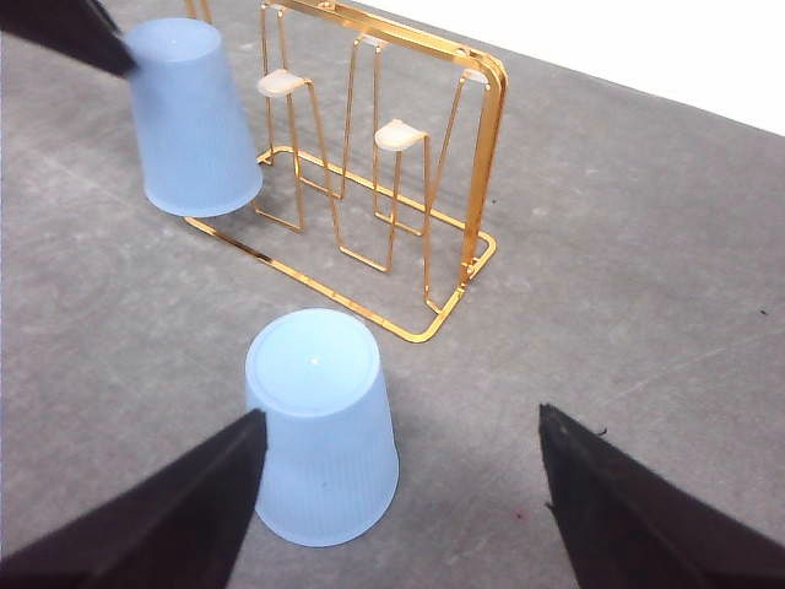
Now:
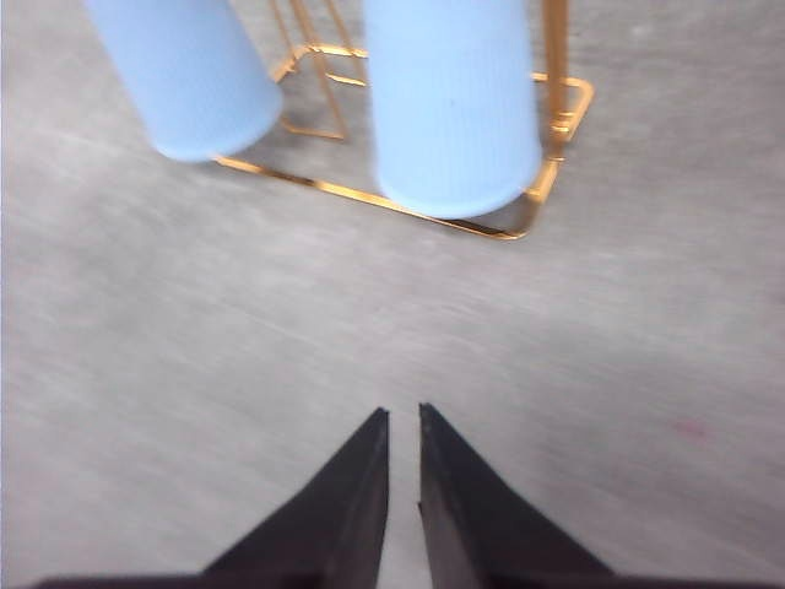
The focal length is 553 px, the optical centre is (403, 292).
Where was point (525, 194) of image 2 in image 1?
[432, 310]
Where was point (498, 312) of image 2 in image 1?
[394, 396]
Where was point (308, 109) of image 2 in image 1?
[274, 198]
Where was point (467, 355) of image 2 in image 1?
hidden
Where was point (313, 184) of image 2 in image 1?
[265, 259]
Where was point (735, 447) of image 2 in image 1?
[542, 530]
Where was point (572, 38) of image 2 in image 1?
[489, 203]
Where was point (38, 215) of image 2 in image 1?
[1, 221]
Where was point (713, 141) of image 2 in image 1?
[571, 306]
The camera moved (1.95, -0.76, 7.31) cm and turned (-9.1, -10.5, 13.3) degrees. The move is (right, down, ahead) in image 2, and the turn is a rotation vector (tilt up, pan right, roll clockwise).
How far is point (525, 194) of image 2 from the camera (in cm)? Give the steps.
Same point in image 1: (432, 310)
Lens distortion: small
With the camera's turn undone = (432, 310) rotated by (9.1, 10.5, -13.3) degrees = (529, 202)
Disparity in y = 202 − 194 = 8 px, too small to triangulate
Estimated depth ≈ 31.4 cm
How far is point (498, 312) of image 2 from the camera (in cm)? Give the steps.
Same point in image 1: (394, 396)
Lens distortion: small
With the camera's turn undone = (394, 396) rotated by (9.1, 10.5, -13.3) degrees = (509, 296)
Disparity in y = 296 − 312 = -16 px
Pixels from centre = 296 − 292 = 4 px
Depth = (focal length × move down − pixels from centre × move ahead) / disparity = (553 × (-0.76) − 4 × 7.31) / (-16) = (-420.28 − 29.24) / (-16) = -449.52 / (-16) = 28.1 cm
